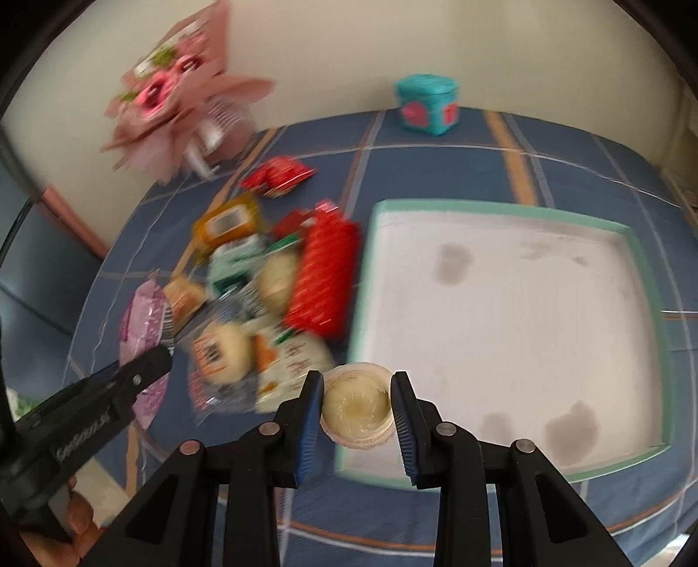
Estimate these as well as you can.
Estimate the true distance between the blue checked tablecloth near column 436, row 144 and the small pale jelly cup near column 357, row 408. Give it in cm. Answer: About 36.0 cm
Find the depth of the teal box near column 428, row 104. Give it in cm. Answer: About 28.5 cm
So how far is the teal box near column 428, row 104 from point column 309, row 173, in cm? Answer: About 19.8 cm
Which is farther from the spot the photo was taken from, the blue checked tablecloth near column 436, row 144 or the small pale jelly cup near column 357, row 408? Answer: The blue checked tablecloth
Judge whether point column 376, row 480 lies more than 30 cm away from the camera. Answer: No
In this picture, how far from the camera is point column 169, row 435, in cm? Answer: About 21.0 cm
